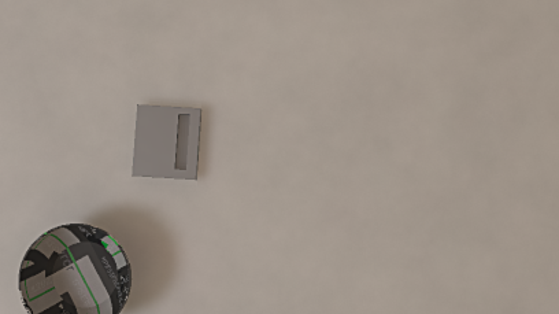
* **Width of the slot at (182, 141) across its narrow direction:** 10 millimeters
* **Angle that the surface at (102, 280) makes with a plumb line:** 90°
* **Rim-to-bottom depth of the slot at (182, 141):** 7 millimeters
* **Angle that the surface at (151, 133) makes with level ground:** 0°
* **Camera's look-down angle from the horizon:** 88°
